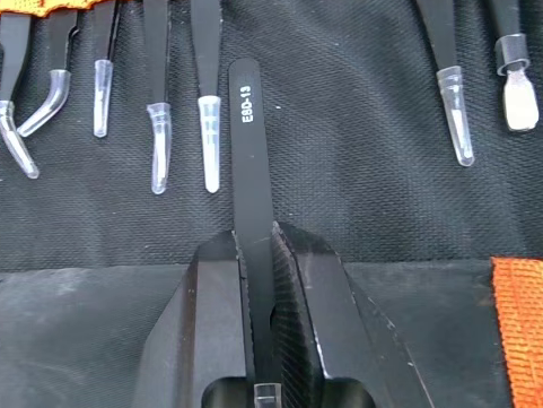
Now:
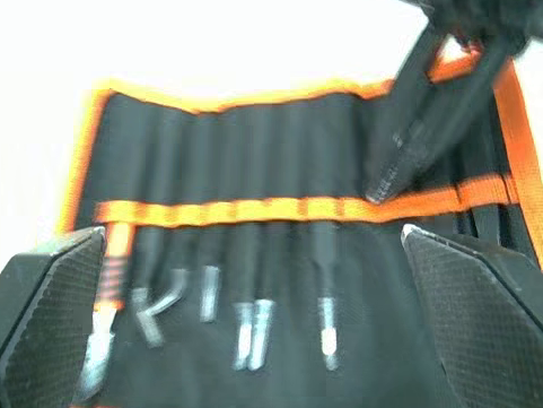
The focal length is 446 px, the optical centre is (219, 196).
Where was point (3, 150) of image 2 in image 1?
out of view
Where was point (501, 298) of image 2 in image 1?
on the gripper
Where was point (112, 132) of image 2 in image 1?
out of view
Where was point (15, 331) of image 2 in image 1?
on the gripper
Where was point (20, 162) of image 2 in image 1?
out of view
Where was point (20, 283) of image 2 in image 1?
on the gripper
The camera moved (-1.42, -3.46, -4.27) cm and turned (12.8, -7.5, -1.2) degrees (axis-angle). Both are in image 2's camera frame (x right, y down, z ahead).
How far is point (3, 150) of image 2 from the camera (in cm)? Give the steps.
In image 1: out of view, so can't triangulate
Depth ≈ 26.0 cm
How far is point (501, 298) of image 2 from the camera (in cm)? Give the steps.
In image 1: it moves with the camera, so can't triangulate
Depth ≈ 6.7 cm
